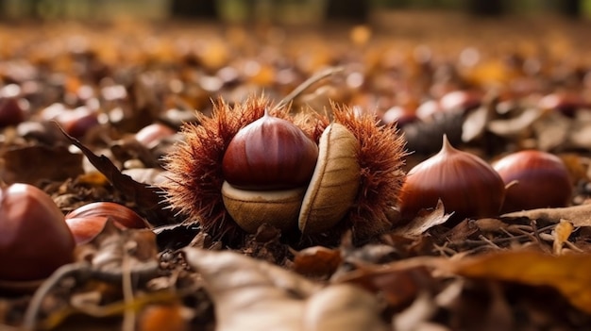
* **width across the glossy brown chestnut seen at x=452, y=185:** 3.2 cm.
* **depth at the fallen leaf seen at x=129, y=187:** 41.9 cm.
* **direct distance the dry brown leaf seen at x=424, y=222–the fallen leaf seen at x=129, y=187:** 9.9 cm.
